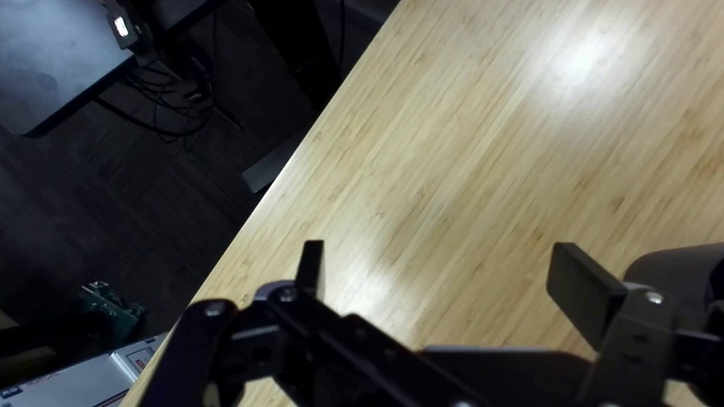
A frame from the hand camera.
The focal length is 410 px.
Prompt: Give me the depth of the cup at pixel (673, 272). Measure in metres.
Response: 0.29

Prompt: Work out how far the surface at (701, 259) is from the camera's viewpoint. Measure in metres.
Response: 0.27

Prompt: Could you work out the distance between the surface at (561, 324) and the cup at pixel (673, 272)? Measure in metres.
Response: 0.10

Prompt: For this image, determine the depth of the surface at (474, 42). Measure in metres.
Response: 0.40

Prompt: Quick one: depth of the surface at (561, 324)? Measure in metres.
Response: 0.36

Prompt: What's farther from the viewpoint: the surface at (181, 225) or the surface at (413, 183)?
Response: surface at (181, 225)

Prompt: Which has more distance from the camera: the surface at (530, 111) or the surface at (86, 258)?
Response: surface at (86, 258)

